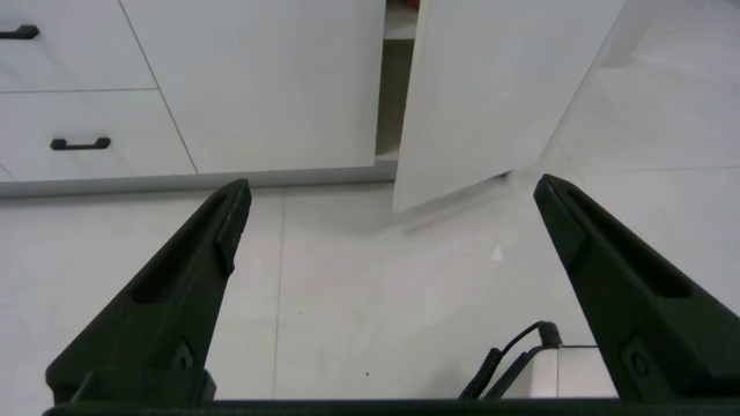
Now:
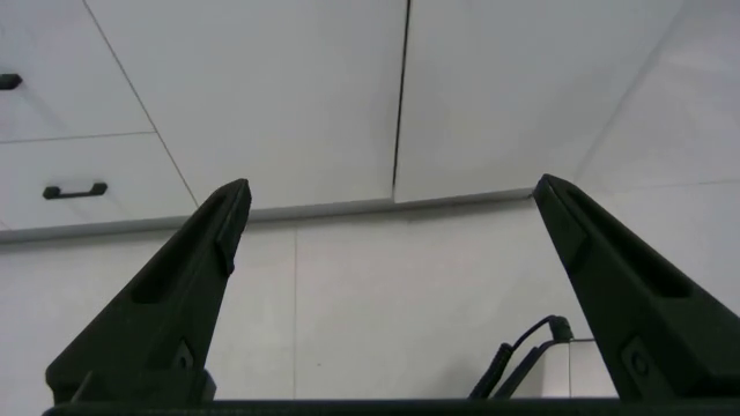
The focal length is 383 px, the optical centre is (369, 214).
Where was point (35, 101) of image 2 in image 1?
[50, 52]
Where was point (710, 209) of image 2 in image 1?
[670, 196]
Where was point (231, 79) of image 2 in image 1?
[230, 41]
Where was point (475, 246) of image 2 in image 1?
[451, 218]
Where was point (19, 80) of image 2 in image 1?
[36, 31]
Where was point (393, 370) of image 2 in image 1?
[367, 321]
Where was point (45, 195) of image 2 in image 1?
[52, 147]
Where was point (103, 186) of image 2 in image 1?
[107, 140]
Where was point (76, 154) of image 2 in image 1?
[84, 107]
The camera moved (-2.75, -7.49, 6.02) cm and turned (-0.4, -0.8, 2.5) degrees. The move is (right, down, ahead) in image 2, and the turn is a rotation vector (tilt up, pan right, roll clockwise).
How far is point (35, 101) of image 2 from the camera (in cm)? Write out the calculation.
Match in image 1: (50, 52)
Lens distortion: small
With the camera's turn undone = (50, 52) rotated by (0.4, 0.8, -2.5) degrees = (51, 65)
Parallax in y = 65 - 101 = -36 px
Pixels from centre = 65 - 214 = -149 px
Depth = (focal length * move down - pixels from centre * move ahead) / parallax = (383 * (-7.49) - (-149) * 6.02) / (-36) = (-2868.67 - (-896.98)) / (-36) = -1971.69 / (-36) = 54.8 cm
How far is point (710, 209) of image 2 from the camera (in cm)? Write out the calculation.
Match in image 1: (670, 196)
Lens distortion: small
With the camera's turn undone = (670, 196) rotated by (0.4, 0.8, -2.5) degrees = (678, 180)
Parallax in x = 678 - 710 = -32 px
Pixels from centre = 678 - 369 = 309 px
Depth = (focal length * move right - pixels from centre * move ahead) / parallax = (383 * (-2.75) - 309 * 6.02) / (-32) = (-1053.25 - 1860.18) / (-32) = -2913.43 / (-32) = 91.0 cm
